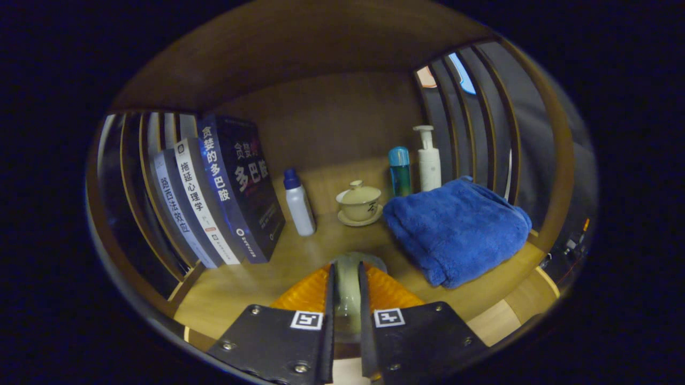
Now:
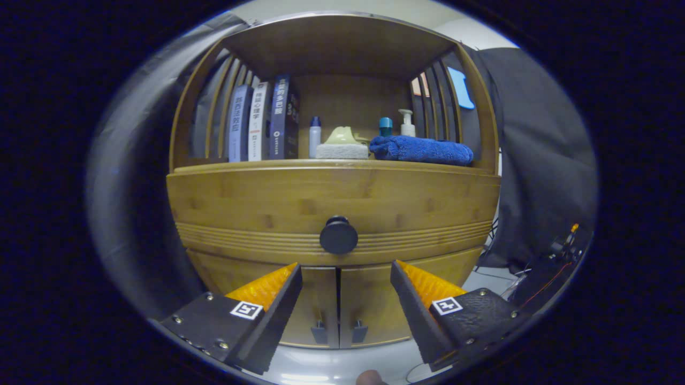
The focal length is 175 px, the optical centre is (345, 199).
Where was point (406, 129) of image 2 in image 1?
[428, 158]
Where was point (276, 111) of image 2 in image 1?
[221, 196]
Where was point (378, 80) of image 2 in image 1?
[367, 75]
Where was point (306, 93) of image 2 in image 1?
[264, 121]
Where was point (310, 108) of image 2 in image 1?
[277, 147]
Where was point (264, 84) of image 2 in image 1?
[185, 145]
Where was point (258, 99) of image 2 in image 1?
[187, 175]
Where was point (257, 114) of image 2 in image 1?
[198, 203]
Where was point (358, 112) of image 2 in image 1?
[350, 134]
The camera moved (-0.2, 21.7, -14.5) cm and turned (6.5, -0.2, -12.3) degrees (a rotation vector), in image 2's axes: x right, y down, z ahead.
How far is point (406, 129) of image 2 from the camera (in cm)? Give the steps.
In image 1: (428, 158)
Lens distortion: too large to triangulate
Estimated depth ≈ 45.7 cm
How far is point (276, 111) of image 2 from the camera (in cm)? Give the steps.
In image 1: (221, 196)
Lens distortion: too large to triangulate
Estimated depth ≈ 34.0 cm
